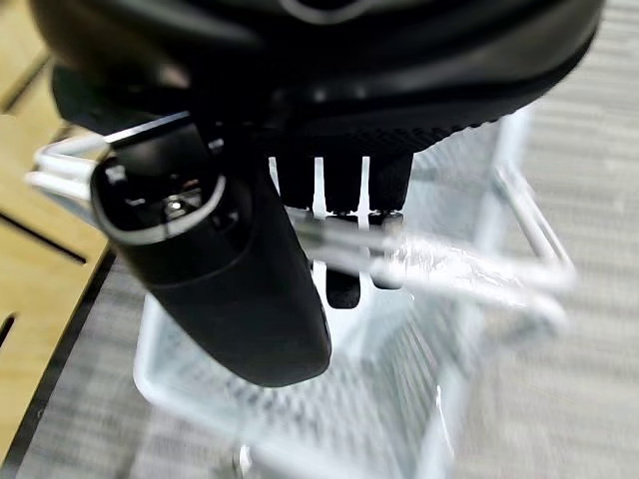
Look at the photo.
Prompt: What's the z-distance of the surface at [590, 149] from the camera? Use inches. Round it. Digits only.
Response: 30

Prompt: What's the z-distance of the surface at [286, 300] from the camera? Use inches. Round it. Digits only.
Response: 3

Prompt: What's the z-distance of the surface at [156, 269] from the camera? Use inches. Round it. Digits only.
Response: 2

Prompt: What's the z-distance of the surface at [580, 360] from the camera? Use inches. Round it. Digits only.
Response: 22

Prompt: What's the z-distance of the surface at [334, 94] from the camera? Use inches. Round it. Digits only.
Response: 2

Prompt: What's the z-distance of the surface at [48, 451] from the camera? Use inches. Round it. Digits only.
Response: 21

